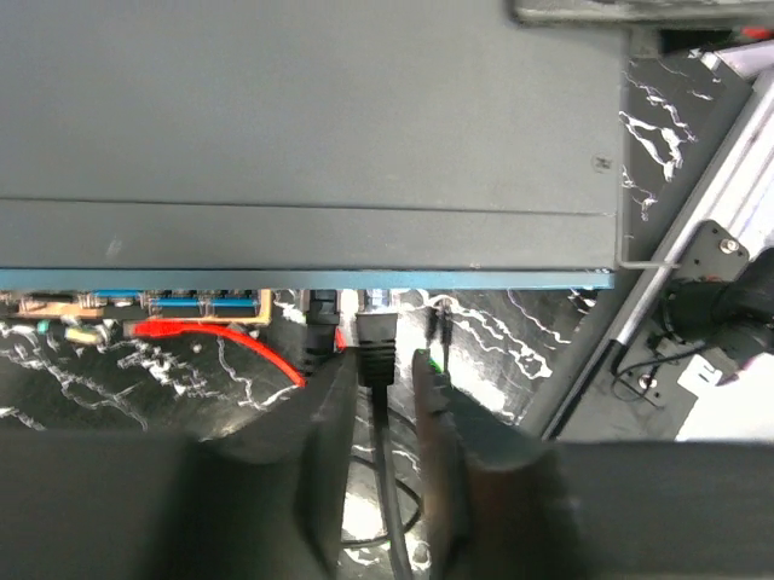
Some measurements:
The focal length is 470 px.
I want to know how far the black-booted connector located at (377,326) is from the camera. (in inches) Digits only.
5.3

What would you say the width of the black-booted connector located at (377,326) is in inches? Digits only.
0.4

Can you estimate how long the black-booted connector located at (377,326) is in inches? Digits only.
0.9

